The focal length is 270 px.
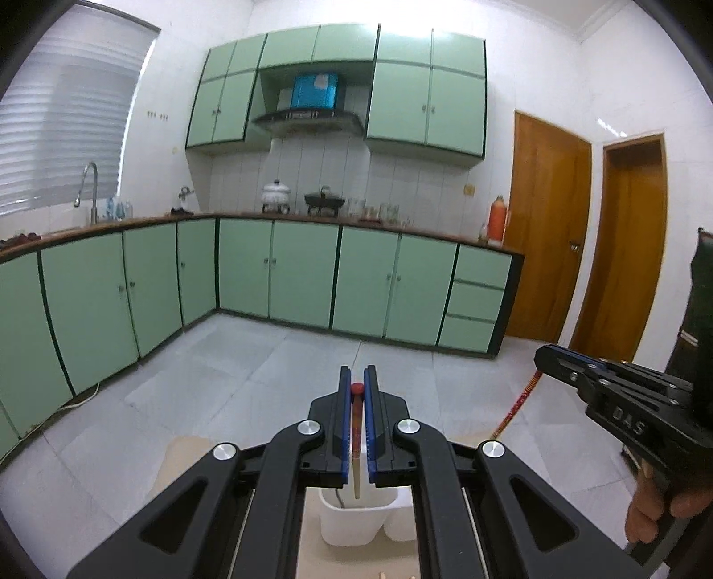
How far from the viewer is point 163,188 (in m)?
1.642

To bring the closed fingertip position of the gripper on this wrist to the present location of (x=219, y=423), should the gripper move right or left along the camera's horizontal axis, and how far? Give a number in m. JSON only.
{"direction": "left", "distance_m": 0.579}

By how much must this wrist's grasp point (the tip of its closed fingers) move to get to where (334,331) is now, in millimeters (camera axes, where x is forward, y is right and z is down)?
(1814, -154, 166)

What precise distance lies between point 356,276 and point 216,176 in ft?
5.869

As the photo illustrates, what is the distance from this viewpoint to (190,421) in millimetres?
932

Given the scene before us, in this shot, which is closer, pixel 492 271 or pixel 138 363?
pixel 138 363

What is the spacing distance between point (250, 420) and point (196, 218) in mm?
1336

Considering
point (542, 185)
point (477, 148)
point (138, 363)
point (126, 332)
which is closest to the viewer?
point (126, 332)

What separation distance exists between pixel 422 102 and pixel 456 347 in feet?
5.531

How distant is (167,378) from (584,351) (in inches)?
131.64

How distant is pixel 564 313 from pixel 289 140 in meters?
3.015

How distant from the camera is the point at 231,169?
2167 mm

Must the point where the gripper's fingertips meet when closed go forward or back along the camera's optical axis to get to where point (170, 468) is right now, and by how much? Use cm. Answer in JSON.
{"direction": "forward", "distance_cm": 14.2}

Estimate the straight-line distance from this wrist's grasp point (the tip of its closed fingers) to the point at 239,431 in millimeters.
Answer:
1075

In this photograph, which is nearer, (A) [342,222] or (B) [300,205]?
(A) [342,222]

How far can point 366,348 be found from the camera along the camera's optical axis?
1798mm

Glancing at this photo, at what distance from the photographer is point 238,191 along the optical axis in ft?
7.302

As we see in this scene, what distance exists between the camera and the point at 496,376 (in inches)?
62.42

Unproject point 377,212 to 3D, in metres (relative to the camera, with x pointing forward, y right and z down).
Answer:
(1.779, 0.144, -0.612)

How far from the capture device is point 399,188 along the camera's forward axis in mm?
2028

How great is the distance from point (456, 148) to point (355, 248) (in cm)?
94.9

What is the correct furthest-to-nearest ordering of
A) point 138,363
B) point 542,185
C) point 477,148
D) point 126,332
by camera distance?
point 542,185
point 477,148
point 138,363
point 126,332

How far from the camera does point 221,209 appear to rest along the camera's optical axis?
7.527 ft

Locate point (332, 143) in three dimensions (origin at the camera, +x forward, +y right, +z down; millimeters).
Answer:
(1989, -198, -1324)

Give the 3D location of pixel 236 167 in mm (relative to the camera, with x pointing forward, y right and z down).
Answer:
(2158, -1125, -1269)

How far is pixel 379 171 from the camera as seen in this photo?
2011 millimetres

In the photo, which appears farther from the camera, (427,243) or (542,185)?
(542,185)
